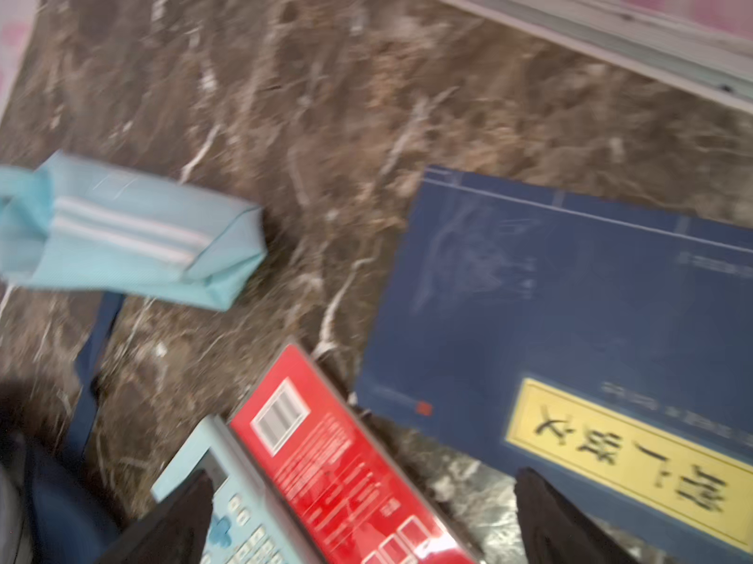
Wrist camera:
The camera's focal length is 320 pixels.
### From the camera's view, which of the two is not the rightmost: the red packet seen at (365,513) or the blue book?
The red packet.

### If a divider were set up midway between the blue book and the barcode, which compartment would the barcode end up in, from the camera's view: left or right?
Left.

